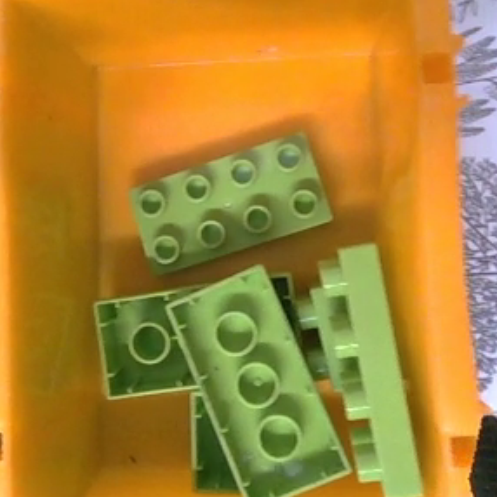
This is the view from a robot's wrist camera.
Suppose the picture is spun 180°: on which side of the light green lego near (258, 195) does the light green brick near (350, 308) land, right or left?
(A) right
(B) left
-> B
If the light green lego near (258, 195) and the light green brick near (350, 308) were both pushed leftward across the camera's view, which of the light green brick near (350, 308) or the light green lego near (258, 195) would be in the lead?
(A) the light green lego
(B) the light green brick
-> A
